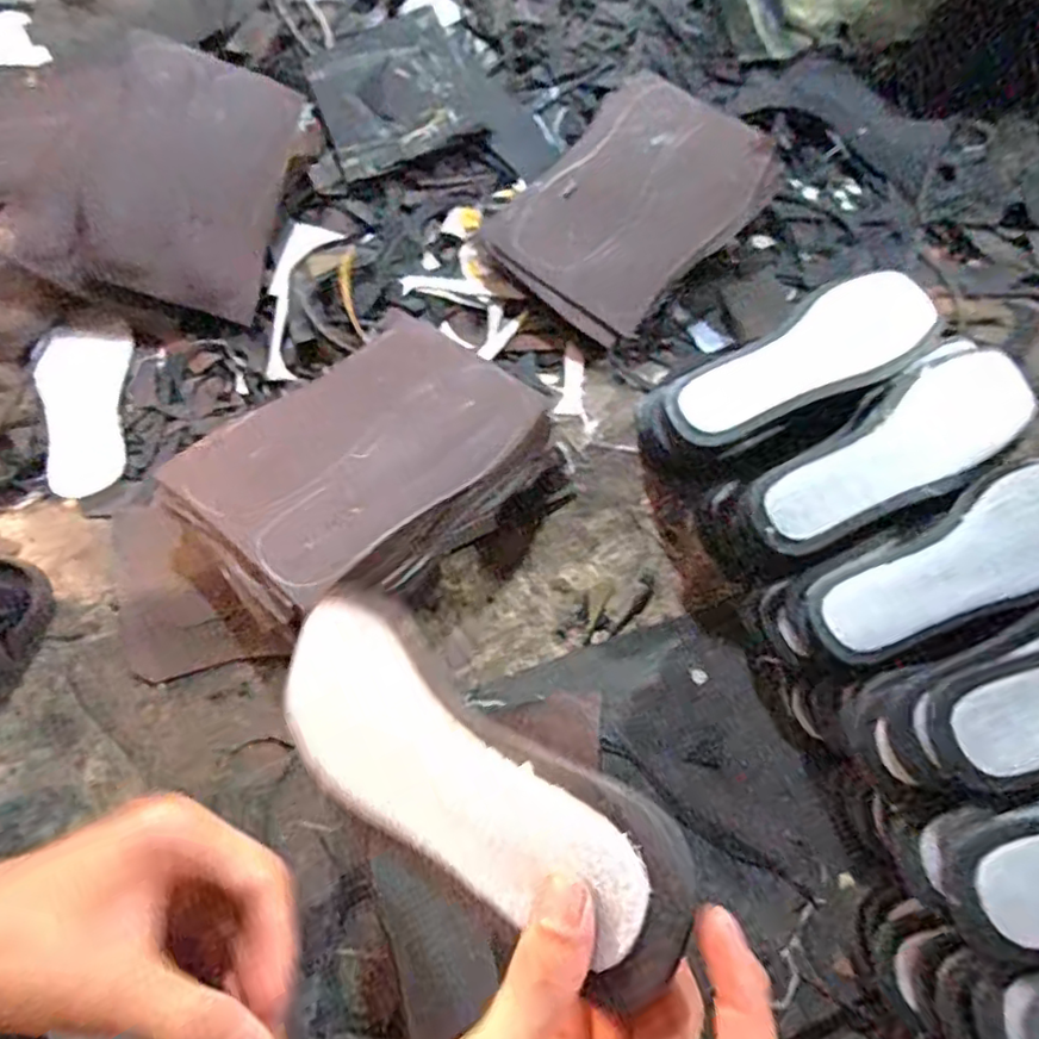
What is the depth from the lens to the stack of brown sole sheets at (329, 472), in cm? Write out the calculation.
Edges: (219, 572), (526, 383)
Physical span across the line of sight ≈ 29.1 cm
Span in pixels = √((526 - 219)² + (572 - 383)²) = 361 px
Focal length ≈ 720 px
Depth = focal length · physical span / span in pixels = 720 · 29.1 / 361 = 58.0 cm
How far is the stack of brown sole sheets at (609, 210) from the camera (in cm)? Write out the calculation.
Edges: (726, 113), (540, 301)
Physical span across the line of sight ≈ 26.7 cm
Span in pixels = √((726 - 540)² + (301 - 113)²) = 264 px
Depth = focal length · physical span / span in pixels = 720 · 26.7 / 264 = 72.8 cm
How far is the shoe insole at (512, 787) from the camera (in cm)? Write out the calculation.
Edges: (294, 647), (686, 950)
Physical span across the line of sight ≈ 20.3 cm
Span in pixels = √((686 - 294)² + (950 - 647)²) = 495 px
Depth = focal length · physical span / span in pixels = 720 · 20.3 / 495 = 29.5 cm
